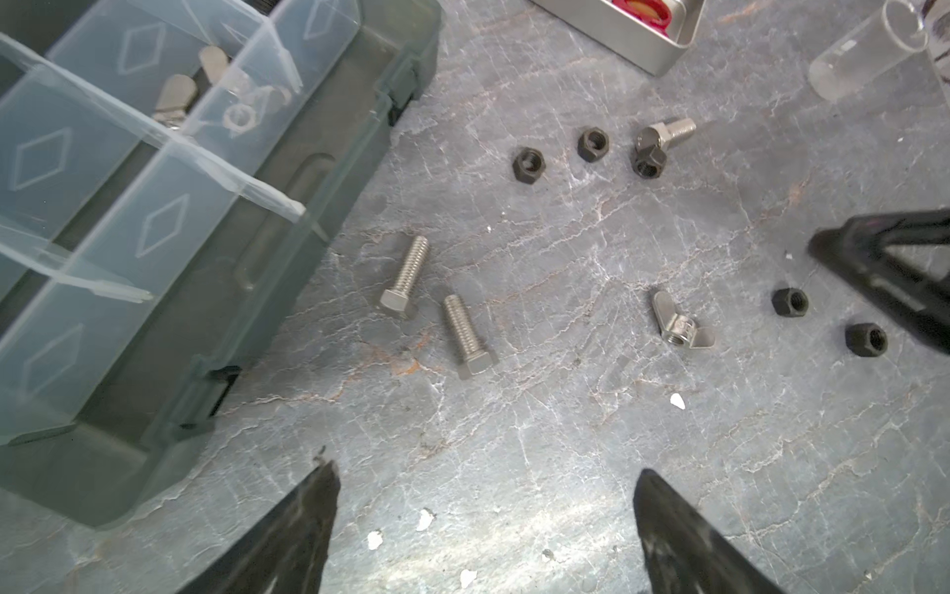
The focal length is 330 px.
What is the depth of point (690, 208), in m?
0.273
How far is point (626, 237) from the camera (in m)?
0.257
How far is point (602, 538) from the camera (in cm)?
21.8
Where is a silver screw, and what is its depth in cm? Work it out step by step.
Pixel: (480, 357)
Edges: (444, 300), (480, 372)
Size in the image = sqrt((480 - 444)^2 + (372 - 300)^2) = 80 px
Real size ≈ 4.8 cm
Distance = focal length * real size / size in the image = 330 * 4.8 / 80 = 19.8 cm
